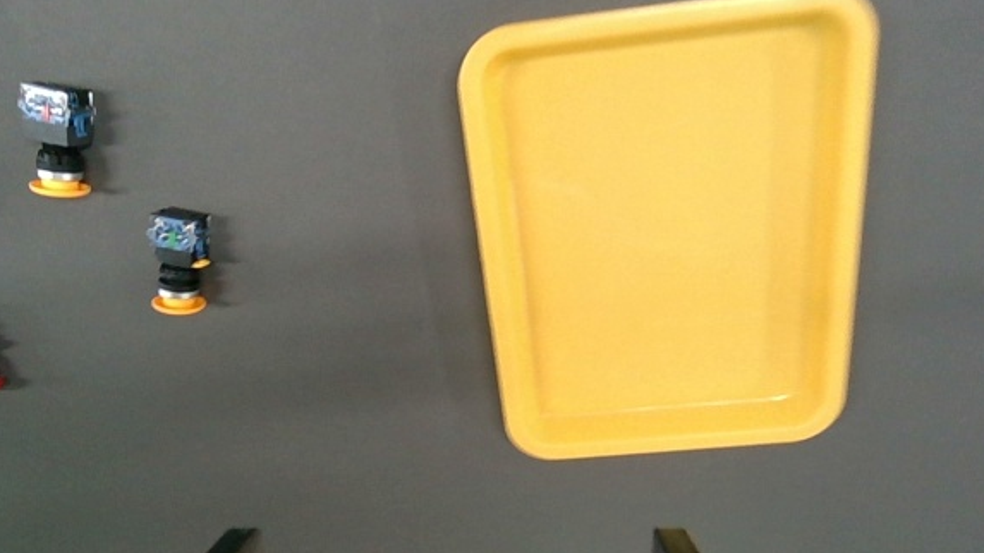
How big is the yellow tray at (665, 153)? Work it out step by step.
True size ≈ 33.3 cm
Edge pixels: (660, 6), (717, 446)
Size in the image = √((717 − 660)² + (446 − 6)²) = 444 px
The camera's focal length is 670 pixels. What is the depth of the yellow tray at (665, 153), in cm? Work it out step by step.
Distance from the camera = focal length × true size ÷ size in the image = 670 × 33.3 ÷ 444 = 50.2 cm
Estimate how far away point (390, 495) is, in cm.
61.2
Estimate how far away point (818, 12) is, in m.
0.418
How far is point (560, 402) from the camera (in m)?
0.560
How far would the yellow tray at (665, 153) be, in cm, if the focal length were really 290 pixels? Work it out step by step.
Distance from the camera = focal length × true size ÷ size in the image = 290 × 33.3 ÷ 444 = 21.8 cm
